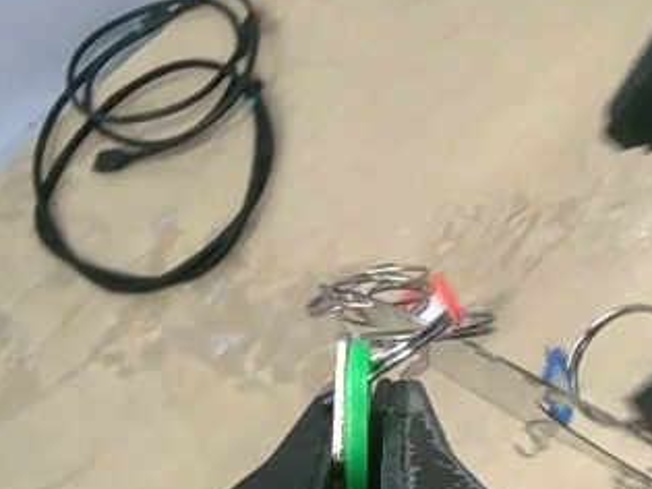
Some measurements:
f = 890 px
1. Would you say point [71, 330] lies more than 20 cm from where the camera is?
yes
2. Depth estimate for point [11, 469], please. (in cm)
53
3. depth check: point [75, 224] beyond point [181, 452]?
yes
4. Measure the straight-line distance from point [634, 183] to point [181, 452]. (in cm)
29
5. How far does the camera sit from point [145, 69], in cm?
65
